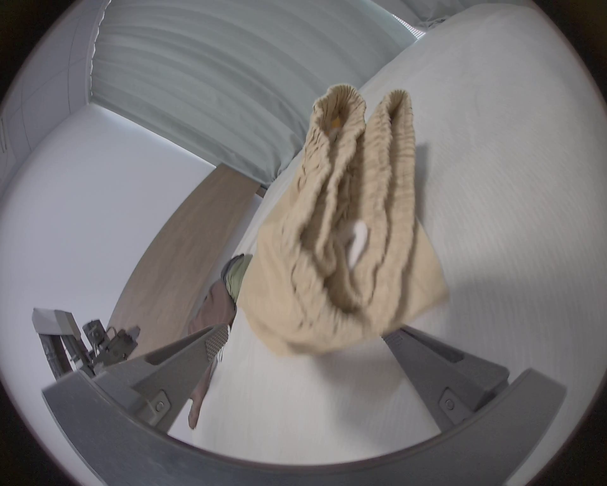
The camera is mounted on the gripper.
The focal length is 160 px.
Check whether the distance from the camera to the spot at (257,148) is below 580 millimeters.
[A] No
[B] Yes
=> [A] No
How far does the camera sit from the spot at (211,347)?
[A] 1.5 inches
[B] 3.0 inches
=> [B] 3.0 inches
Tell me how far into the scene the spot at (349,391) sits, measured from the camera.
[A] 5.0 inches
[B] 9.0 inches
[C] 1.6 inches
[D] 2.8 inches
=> [D] 2.8 inches
